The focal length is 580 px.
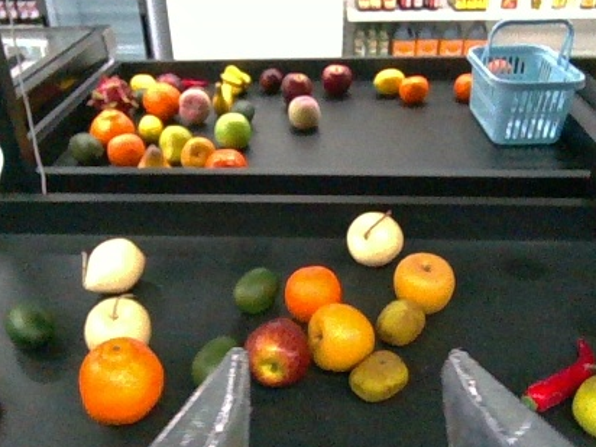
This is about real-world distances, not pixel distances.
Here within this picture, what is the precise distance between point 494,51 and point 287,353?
109.6cm

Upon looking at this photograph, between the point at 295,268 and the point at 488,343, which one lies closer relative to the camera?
the point at 488,343

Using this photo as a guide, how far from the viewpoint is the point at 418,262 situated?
812 millimetres

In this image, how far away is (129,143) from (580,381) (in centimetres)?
93.7

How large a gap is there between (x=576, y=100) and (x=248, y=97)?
821mm

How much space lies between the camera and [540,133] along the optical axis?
129.9 centimetres

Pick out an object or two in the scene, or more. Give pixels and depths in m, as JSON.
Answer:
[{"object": "shelf", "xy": [511, 323], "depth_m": 0.792}]

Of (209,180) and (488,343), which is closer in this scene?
(488,343)

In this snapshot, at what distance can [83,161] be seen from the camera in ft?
4.03

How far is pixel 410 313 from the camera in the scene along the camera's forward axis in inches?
29.71

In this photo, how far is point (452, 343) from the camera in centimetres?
76.0

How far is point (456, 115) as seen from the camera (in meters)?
1.46

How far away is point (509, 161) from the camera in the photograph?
48.60 inches

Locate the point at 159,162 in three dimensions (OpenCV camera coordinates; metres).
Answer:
(-0.275, -0.120, 1.149)

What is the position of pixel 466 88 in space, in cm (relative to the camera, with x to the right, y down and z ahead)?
(44.3, -35.4, 152.8)

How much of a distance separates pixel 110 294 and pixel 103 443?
269 millimetres

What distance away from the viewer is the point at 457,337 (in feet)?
2.52

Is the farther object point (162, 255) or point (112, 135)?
point (112, 135)
